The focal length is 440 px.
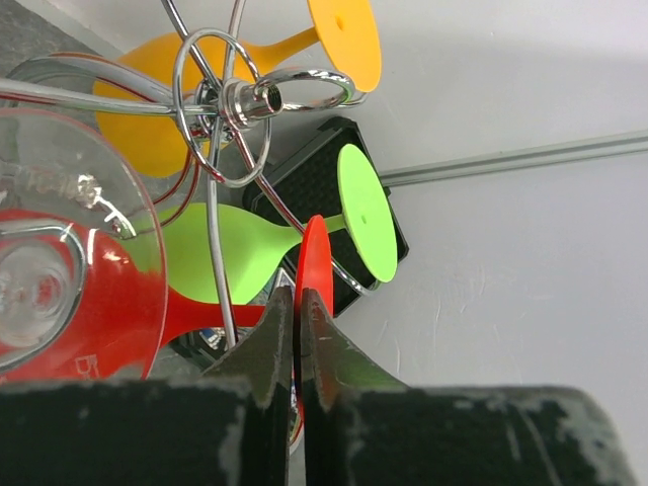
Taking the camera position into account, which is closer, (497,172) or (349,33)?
(349,33)

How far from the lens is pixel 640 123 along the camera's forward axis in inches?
27.32

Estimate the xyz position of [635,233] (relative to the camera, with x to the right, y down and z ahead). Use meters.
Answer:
(0.500, -0.016, 0.719)

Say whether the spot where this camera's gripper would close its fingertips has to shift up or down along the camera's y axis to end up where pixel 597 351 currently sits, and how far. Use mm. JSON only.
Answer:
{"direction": "down", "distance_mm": 154}

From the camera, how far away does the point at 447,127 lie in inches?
28.39

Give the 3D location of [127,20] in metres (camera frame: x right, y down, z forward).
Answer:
(-0.218, -0.246, 0.472)

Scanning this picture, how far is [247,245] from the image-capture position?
0.250 metres

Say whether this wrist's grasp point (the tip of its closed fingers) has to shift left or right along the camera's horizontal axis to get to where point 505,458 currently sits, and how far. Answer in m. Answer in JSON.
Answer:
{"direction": "right", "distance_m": 0.021}

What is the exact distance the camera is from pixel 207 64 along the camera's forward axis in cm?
15.7

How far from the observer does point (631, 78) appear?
58.7cm

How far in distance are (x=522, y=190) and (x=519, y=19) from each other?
1.269 feet

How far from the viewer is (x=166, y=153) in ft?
0.909

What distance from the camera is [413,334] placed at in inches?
33.20

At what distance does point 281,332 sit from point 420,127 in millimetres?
675

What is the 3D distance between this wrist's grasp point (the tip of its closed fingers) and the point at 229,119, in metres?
0.069

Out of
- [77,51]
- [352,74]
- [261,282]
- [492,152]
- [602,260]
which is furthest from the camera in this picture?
[492,152]

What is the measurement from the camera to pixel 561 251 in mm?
761

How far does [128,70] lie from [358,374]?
148 millimetres

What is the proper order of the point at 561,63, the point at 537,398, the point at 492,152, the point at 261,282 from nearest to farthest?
1. the point at 537,398
2. the point at 261,282
3. the point at 561,63
4. the point at 492,152

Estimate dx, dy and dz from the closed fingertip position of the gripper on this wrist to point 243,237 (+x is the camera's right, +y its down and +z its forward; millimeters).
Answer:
(-38, -22, 102)

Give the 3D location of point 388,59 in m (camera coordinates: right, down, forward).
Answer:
(0.080, -0.230, 0.551)

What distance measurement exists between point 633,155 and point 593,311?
0.269 metres

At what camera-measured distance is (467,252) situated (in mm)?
832

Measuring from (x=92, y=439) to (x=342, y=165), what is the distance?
0.639 feet

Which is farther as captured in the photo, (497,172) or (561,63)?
(497,172)

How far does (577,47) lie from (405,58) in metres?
0.200
